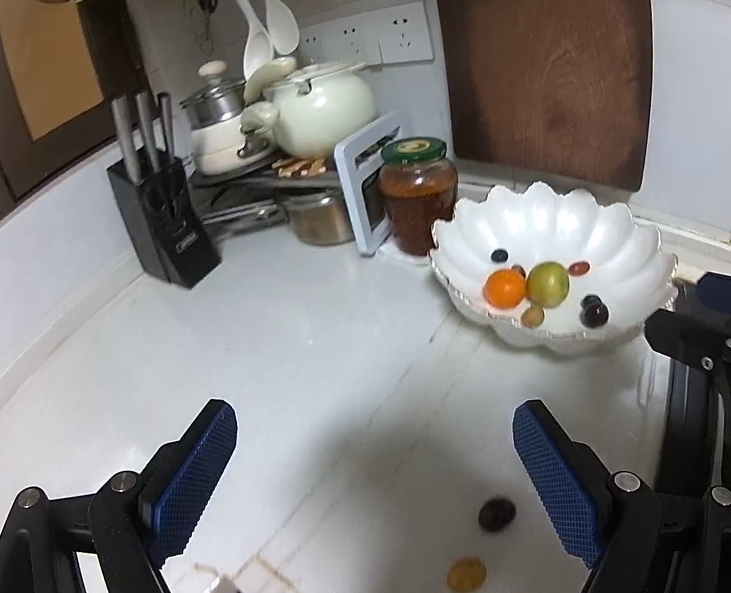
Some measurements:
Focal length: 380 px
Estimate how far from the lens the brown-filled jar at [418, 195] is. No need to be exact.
The brown-filled jar at [418, 195] is at a depth of 44 cm.
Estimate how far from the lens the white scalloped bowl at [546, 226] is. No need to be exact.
The white scalloped bowl at [546, 226] is at a depth of 46 cm.
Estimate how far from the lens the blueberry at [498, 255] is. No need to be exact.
The blueberry at [498, 255] is at a depth of 45 cm.
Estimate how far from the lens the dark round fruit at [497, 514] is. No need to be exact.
The dark round fruit at [497, 514] is at a depth of 22 cm.
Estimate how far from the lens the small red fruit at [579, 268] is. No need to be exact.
The small red fruit at [579, 268] is at a depth of 40 cm.
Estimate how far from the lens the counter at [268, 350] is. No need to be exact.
The counter at [268, 350] is at a depth of 42 cm.
